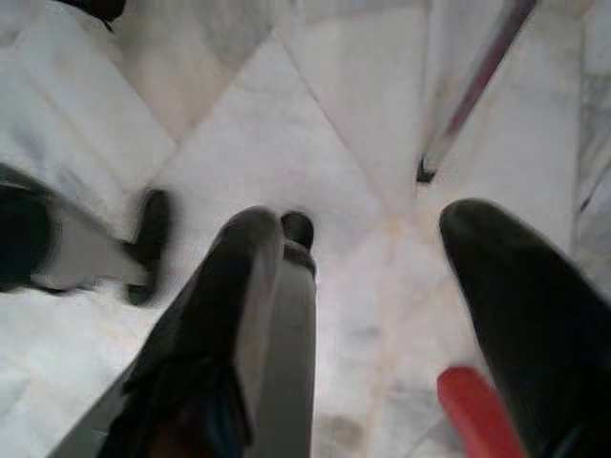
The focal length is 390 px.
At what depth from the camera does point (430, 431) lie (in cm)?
66.8

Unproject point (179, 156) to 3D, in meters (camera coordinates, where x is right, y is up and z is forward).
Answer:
(-0.198, 0.103, 0.609)

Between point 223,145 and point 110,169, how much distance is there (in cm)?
18.7

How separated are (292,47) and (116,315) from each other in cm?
52.4

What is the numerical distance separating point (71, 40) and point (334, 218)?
1.596 feet

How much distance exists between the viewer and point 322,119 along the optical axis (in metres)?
0.60

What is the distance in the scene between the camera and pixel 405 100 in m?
0.59

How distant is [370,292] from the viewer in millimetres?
636

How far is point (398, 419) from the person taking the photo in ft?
2.19

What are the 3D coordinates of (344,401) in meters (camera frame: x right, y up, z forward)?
(0.068, -0.316, 0.676)

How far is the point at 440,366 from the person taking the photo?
651 mm

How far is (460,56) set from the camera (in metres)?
0.58

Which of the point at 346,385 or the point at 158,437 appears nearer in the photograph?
the point at 158,437

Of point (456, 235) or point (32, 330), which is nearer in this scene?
point (456, 235)

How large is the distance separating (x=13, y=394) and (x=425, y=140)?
2.752 feet

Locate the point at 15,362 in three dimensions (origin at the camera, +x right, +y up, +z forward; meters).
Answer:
(-0.513, -0.250, 0.681)

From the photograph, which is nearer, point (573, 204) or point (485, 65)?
point (485, 65)

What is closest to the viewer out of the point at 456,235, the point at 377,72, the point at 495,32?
the point at 456,235

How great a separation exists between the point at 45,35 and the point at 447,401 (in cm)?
84.8

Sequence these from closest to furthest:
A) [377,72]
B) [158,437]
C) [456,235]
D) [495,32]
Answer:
[158,437], [456,235], [495,32], [377,72]

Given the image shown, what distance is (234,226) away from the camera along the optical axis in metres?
0.10

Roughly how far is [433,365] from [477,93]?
1.476ft

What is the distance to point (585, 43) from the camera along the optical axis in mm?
580
